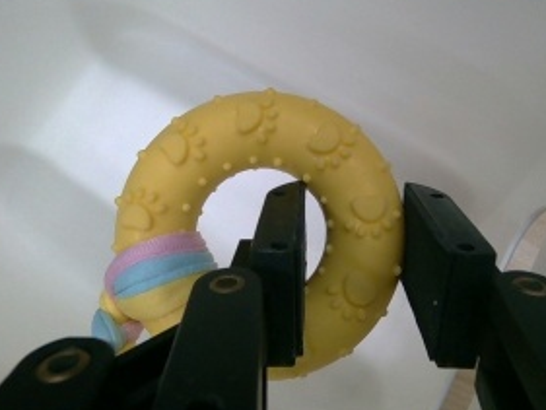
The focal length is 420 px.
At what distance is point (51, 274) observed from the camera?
249mm

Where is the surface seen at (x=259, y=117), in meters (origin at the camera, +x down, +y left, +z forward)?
(-0.020, 0.003, 0.096)

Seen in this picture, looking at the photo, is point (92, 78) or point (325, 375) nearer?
point (325, 375)

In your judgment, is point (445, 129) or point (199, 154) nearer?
point (199, 154)

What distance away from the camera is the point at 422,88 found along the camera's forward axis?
0.597 ft

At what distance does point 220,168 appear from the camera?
0.099m

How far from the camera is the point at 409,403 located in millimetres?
205

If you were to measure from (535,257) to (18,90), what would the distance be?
0.292 m

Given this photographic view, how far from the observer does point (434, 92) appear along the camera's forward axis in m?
0.179

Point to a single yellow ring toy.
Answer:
(350, 166)

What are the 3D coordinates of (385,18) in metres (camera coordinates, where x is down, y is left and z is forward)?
(-0.074, -0.045, 0.162)

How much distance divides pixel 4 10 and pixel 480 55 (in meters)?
0.222

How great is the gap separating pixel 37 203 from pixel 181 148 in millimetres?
199

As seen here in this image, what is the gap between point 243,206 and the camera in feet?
0.793

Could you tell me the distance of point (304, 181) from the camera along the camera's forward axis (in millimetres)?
99

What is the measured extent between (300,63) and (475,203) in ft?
0.393

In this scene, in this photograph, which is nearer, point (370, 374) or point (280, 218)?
point (280, 218)

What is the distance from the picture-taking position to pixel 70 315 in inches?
9.54
